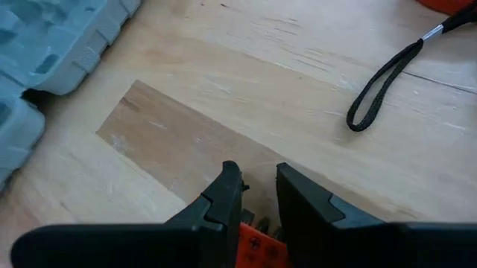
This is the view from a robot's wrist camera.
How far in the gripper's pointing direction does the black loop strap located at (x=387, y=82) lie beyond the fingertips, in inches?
0.6 in.
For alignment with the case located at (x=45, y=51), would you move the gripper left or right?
Left.
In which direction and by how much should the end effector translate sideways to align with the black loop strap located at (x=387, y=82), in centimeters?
Right 5.7 cm.
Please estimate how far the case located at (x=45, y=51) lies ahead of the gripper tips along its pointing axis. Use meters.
0.072 m.
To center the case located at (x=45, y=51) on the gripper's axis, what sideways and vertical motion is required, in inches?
Left 5.5 in, then up 2.0 in.
